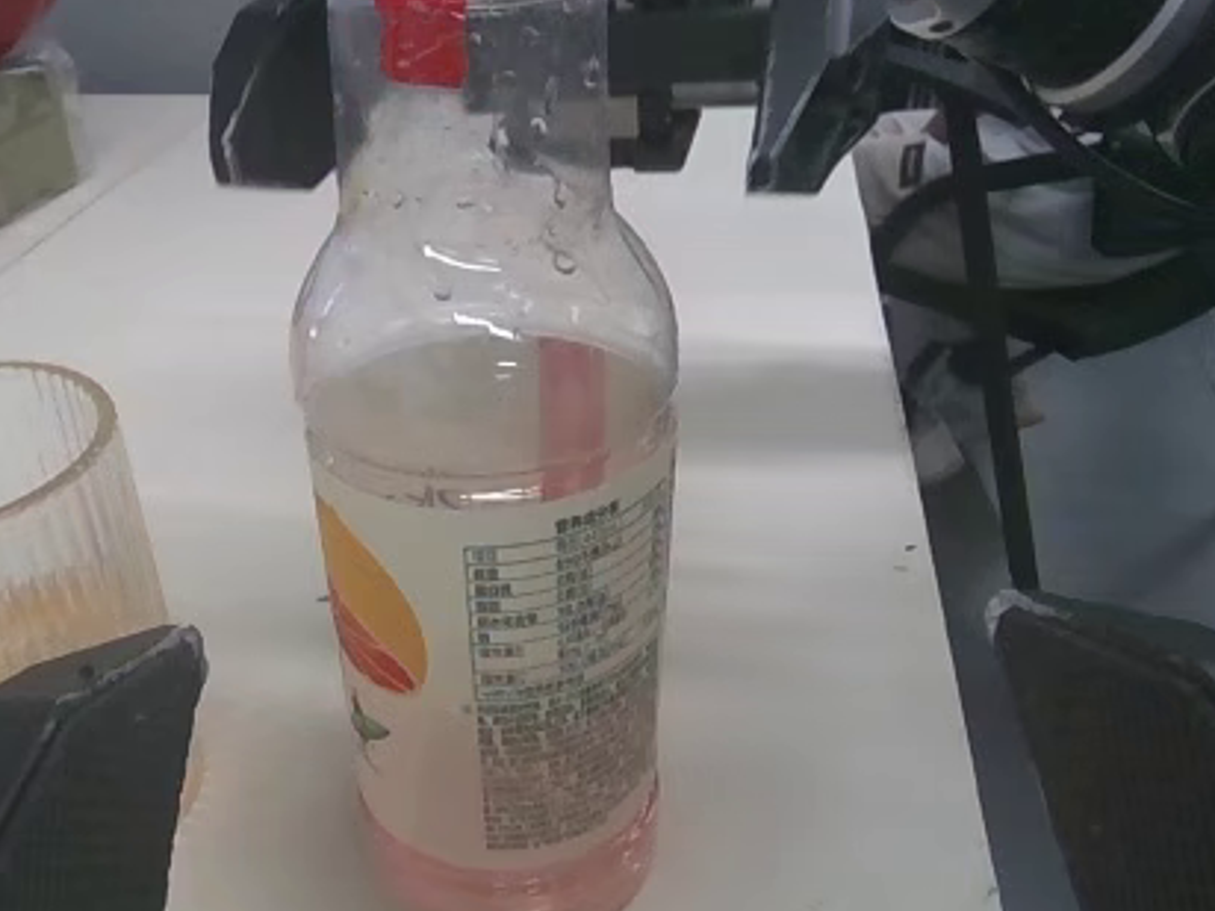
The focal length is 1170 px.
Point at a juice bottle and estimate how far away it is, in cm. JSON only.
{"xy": [482, 352], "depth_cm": 16.9}
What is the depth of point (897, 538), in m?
0.330
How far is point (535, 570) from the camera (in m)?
0.183
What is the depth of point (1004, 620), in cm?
9.2
